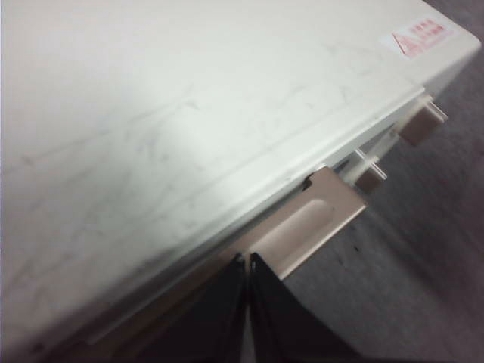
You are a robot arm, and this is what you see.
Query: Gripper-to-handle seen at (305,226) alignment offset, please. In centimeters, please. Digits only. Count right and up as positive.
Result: [2.4, 0.6]
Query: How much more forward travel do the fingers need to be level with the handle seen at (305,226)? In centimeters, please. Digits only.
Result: 1.0
